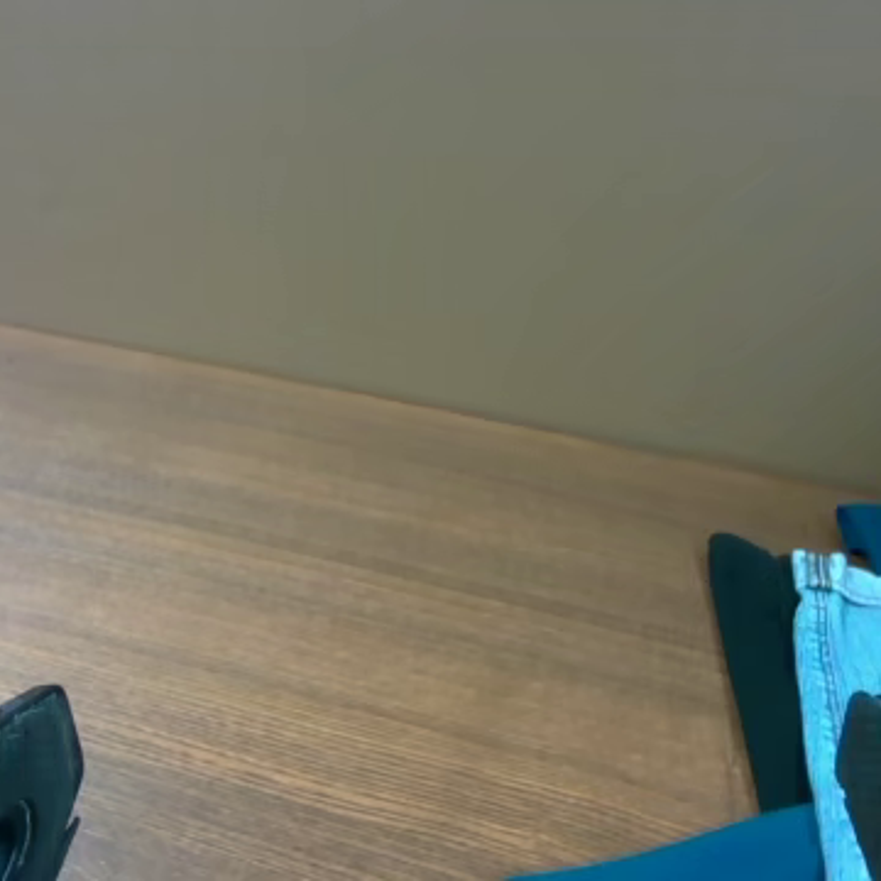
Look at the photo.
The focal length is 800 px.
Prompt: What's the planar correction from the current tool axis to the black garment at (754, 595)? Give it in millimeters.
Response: 154 millimeters right, 195 millimeters down

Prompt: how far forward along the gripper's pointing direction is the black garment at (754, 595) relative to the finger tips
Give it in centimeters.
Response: 29.8 centimeters

